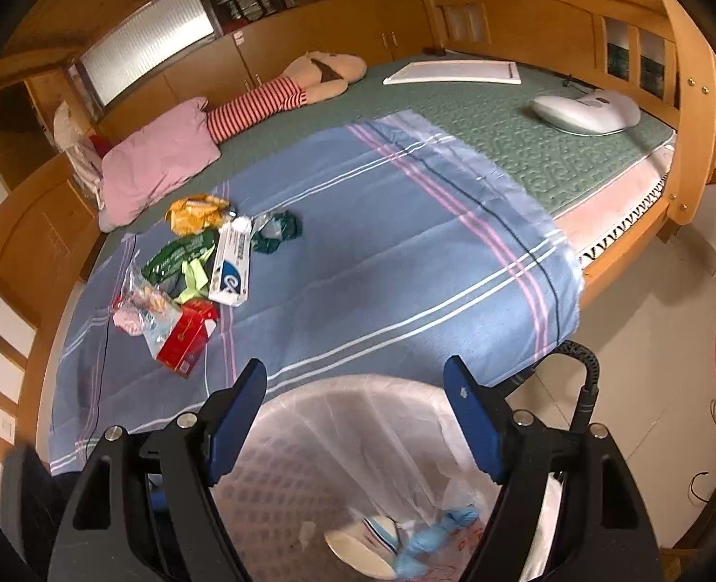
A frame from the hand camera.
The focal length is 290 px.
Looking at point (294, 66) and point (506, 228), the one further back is point (294, 66).
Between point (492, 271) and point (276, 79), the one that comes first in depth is point (492, 271).
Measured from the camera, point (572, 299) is eleven inches away.
